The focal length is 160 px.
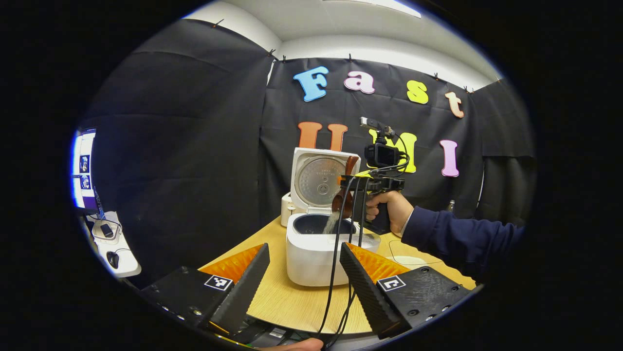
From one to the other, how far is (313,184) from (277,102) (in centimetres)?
78.7

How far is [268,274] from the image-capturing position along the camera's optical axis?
0.366 meters

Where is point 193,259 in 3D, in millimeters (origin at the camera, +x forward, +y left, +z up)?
(566, 660, -522)

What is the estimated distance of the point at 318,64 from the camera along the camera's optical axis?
0.900 m

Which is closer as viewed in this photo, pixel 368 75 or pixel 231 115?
pixel 231 115

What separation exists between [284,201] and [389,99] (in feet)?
3.306

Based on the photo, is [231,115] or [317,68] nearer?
[231,115]

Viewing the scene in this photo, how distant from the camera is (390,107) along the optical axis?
2.818 feet

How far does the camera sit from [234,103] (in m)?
0.724

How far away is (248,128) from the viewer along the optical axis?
33.89 inches

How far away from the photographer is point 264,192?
3.305 feet

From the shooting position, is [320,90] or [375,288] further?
[320,90]

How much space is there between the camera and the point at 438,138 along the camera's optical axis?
774 mm

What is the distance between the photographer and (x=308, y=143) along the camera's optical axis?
0.960m

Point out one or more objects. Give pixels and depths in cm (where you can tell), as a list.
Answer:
- small white container [286,214]
- side desk [114,243]
- dark inner pot [311,225]: 51.0 cm
- wooden table [292,302]
- brown wooden spoon [340,194]
- white rice cooker [316,249]: 28.2 cm

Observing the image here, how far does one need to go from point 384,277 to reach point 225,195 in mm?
882

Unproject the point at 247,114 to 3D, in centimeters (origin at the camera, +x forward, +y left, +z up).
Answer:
(82.5, 39.4, 44.4)

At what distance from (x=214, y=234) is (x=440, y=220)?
988mm
